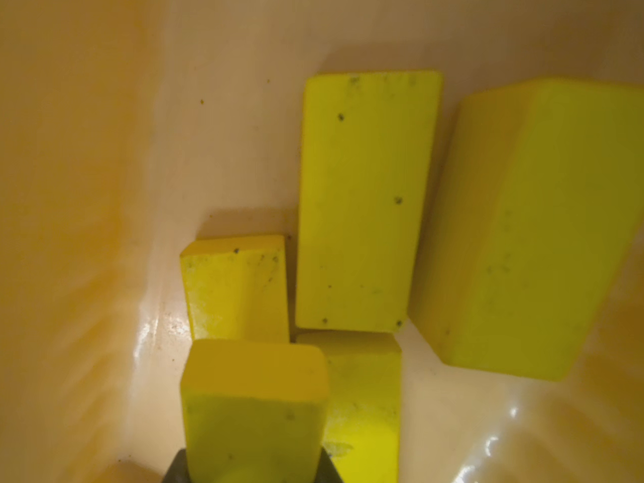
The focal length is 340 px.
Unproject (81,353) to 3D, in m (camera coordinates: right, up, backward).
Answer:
(-0.071, -0.031, -0.088)

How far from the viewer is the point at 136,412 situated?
12.0cm

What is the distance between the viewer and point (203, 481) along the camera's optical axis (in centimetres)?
7.2

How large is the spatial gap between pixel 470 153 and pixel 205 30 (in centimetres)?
7.2

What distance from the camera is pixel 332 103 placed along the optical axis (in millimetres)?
81

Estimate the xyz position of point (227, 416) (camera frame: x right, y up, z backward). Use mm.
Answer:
(-20, -34, -66)

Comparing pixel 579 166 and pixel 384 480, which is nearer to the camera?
pixel 579 166

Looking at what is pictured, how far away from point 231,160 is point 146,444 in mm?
113

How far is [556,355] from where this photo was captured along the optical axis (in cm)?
9.0

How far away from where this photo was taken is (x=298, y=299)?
3.64 inches

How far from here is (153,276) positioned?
0.346 ft

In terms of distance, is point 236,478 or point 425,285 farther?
point 425,285

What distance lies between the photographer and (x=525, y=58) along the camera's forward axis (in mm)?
101

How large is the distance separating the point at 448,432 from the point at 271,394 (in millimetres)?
95

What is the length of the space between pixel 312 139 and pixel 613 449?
10.8 cm

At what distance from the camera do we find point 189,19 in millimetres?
85

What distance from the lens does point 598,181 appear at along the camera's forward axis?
0.078 metres

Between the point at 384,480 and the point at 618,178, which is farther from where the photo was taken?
the point at 384,480

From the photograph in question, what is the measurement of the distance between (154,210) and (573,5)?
118mm

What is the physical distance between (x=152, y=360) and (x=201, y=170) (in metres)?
0.069

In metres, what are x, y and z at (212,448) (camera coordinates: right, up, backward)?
(-0.024, -0.042, -0.069)
